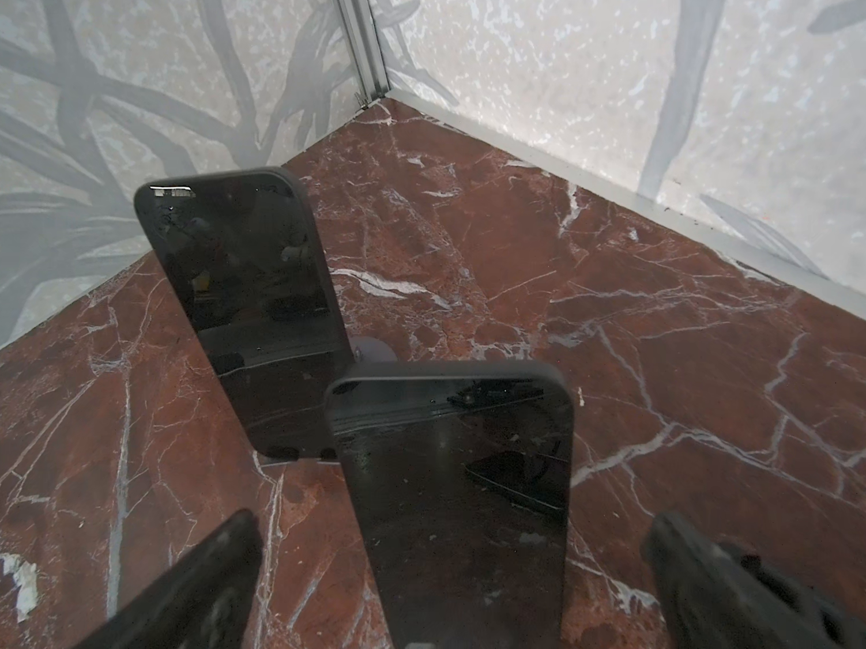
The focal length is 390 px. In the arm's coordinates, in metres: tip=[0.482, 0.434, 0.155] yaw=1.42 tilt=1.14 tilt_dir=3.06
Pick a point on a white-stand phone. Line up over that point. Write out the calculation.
White-stand phone: at (449, 466)
Spot straight below the gripper: (468, 561)
Gap right in the picture ≈ -0.001 m
Gap up in the picture ≈ 0.019 m
Picture right, in the arm's axes = (cos(yaw), sin(yaw)) = (cos(1.42), sin(1.42)) = (0.150, 0.989)
Picture up, in the arm's axes = (-sin(yaw), cos(yaw)) = (-0.989, 0.150)
Move = gap right × picture right + gap up × picture up = -0.001 × (0.150, 0.989) + 0.019 × (-0.989, 0.150) = (-0.019, 0.002) m
Goal = tip + move = (0.482, 0.434) + (-0.019, 0.002) = (0.463, 0.436) m
Distance to move = √((-0.019)² + 0.002²) = 0.019 m
Lined up before moving (within 0.02 m)? 0.019 < 0.02, so yes
